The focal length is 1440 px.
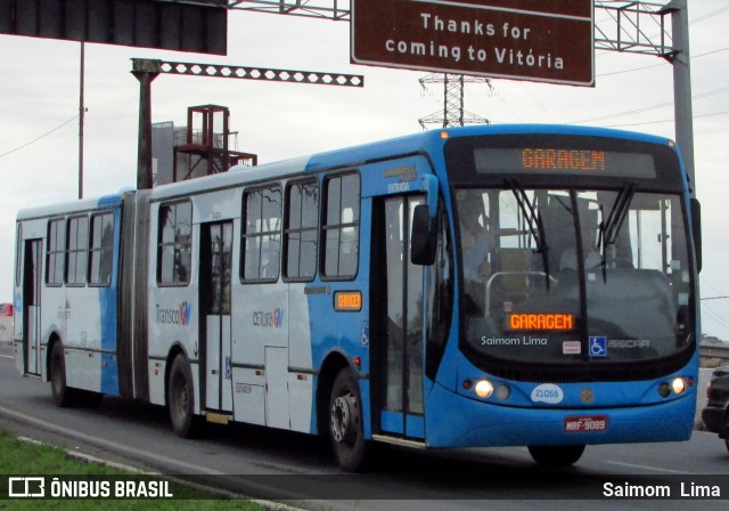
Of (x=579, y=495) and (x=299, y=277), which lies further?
(x=299, y=277)

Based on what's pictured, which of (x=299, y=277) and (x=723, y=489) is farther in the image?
(x=299, y=277)

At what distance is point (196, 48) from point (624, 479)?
11.6 m

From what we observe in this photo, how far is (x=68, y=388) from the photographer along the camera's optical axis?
23656 millimetres

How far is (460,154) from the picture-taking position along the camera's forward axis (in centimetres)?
1325

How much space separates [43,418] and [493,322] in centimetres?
1097

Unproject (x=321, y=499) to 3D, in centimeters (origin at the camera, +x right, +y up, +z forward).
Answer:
(-37, -211, 1251)

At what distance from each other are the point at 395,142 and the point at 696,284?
3207 mm

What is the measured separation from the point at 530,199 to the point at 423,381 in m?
1.94

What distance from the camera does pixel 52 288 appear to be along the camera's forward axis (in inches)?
967

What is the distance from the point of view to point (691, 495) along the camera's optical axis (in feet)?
42.6

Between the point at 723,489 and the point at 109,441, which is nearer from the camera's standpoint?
the point at 723,489

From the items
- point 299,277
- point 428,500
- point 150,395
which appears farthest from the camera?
point 150,395

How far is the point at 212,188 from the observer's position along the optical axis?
61.1 feet

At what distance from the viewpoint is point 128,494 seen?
39.9ft

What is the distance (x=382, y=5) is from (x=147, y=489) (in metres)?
10.1

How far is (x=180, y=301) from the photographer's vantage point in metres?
19.3

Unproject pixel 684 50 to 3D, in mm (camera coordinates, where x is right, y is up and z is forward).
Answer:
(5415, 3465, 24375)

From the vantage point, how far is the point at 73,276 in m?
23.8

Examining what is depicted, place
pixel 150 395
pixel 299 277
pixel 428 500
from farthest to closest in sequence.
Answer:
pixel 150 395, pixel 299 277, pixel 428 500

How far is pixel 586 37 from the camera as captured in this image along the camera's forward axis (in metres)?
21.9

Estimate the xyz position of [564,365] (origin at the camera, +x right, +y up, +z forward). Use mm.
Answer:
(1797, -988, 12930)

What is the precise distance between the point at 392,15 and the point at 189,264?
4.71 m
